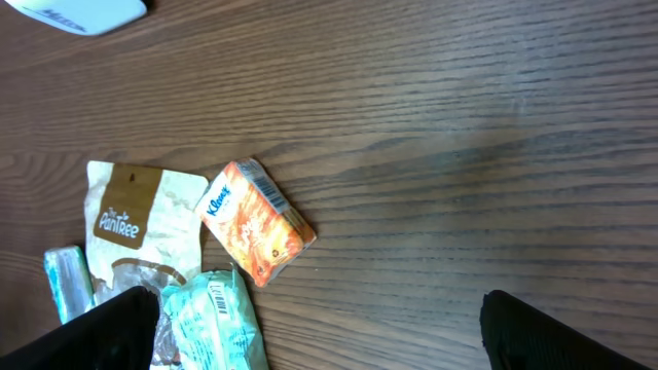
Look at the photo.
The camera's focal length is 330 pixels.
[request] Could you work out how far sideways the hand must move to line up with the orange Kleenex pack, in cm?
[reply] 4 cm left
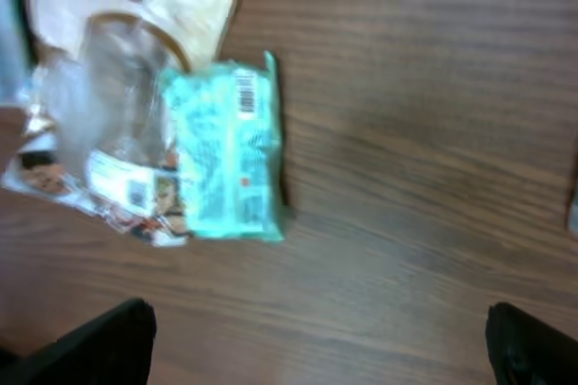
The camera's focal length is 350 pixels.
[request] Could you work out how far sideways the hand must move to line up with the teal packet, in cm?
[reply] 7 cm left
